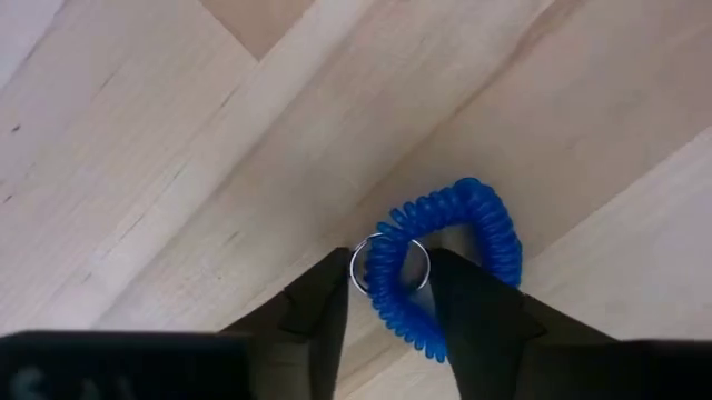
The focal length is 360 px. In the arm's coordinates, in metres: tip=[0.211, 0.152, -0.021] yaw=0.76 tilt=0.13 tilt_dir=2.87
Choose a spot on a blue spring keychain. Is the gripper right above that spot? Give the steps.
Blue spring keychain: at (496, 236)
Going straight down, the gripper lands at: (392, 266)
Offset right in the image ~ 0.026 m
Offset up in the image ~ 0.016 m
Image right, in the arm's axes = (cos(yaw), sin(yaw)) = (cos(0.76), sin(0.76)) = (0.725, 0.689)
Image up, in the arm's axes = (-sin(yaw), cos(yaw)) = (-0.689, 0.725)
Move = offset right * image right + offset up * image up = 0.026 * (0.725, 0.689) + 0.016 * (-0.689, 0.725) = (0.008, 0.030) m
New position = tip + move = (0.211, 0.152) + (0.008, 0.030) = (0.219, 0.182) m
Distance to move = sqrt(0.008**2 + 0.030**2) = 0.031 m
Lined up (within 0.02 m)? 0.031 >= 0.02, so no
